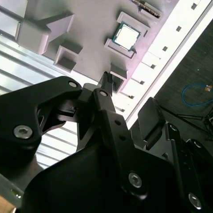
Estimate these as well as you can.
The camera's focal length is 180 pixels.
Query: Check: the spot at (81, 51) nearer than 0.1 m to camera?
Result: Nope.
Query: How far away does the cpu at (127, 36) sit from the point where this was shot (metres)?
Result: About 0.297 m.
Query: Given 0.69 m, is the spot at (184, 112) nearer the camera than that?
Result: Nope.
Query: Can you tell me whether the spot at (113, 34) or the spot at (163, 108) is closer to the camera?
Result: The spot at (113, 34).
Query: camera to the spot at (94, 82) distance pls
Measure in metres.
Result: About 0.371 m.
Query: What's the distance between the spot at (33, 166) and the cpu at (127, 36) (metres)?
Result: About 0.276 m.
Query: Work out how far the spot at (33, 166) is from the camera's viewpoint. Measure in metres.
Result: About 0.070 m.
